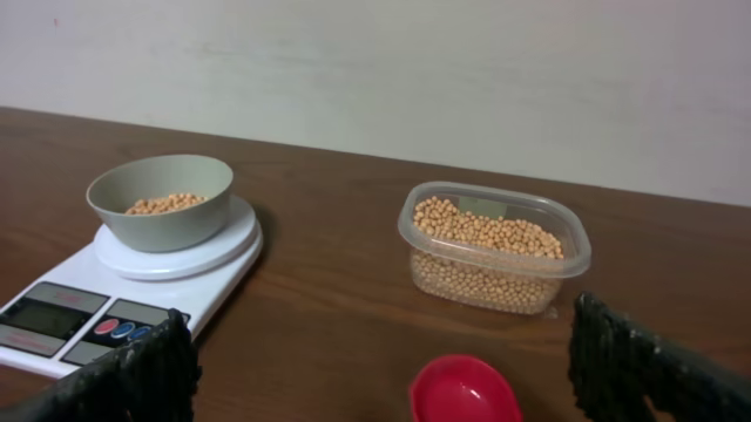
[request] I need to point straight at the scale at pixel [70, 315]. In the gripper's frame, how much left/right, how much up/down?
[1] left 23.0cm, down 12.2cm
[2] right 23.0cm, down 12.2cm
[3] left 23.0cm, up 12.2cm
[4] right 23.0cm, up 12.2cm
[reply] [1]
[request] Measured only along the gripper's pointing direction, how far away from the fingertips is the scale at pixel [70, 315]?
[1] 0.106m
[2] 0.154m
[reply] [2]
